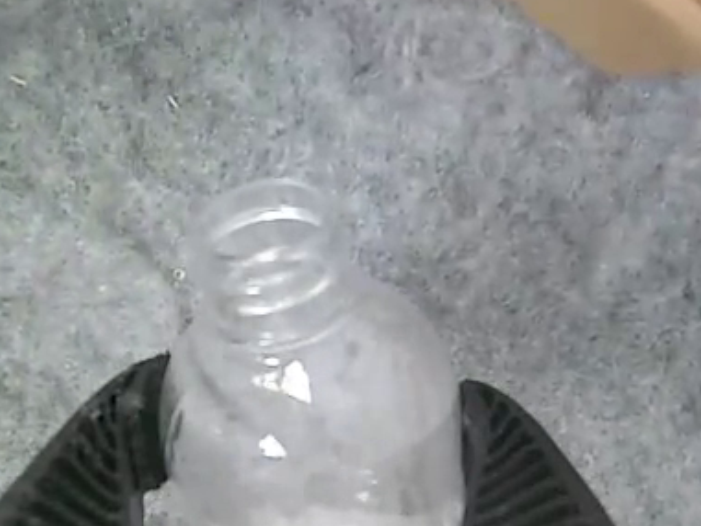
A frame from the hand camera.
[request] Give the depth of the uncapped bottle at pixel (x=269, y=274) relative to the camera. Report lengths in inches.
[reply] The depth is 5.0 inches.
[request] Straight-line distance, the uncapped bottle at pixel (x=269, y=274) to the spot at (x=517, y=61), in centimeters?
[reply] It's about 8.9 centimeters.
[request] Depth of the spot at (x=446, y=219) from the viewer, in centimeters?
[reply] I'd say 19.0 centimeters.
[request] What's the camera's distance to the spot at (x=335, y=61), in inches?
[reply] About 7.2 inches from the camera.
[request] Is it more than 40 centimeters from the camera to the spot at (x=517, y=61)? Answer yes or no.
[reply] No
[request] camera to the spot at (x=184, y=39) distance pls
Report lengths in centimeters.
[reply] 17.9 centimeters from the camera.
